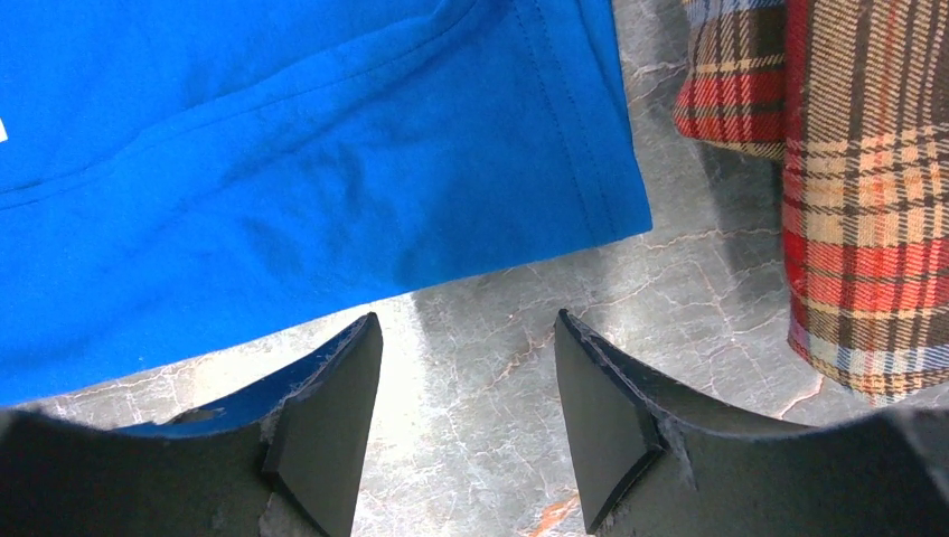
### Determine whether the blue cloth at pixel column 281, row 161 lies to the right or left of the gripper in image coordinates. Answer in JSON.
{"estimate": "left"}

### With the blue cloth at pixel column 281, row 161 as the reference, is the plaid cloth at pixel column 867, row 45 to its left or right in the image? Answer in JSON.
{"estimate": "right"}

### Is the plaid cloth at pixel column 867, row 45 a place that the blue cloth at pixel column 281, row 161 reaches by moving closer to the camera or farther from the camera? Answer in JSON.
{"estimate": "closer"}

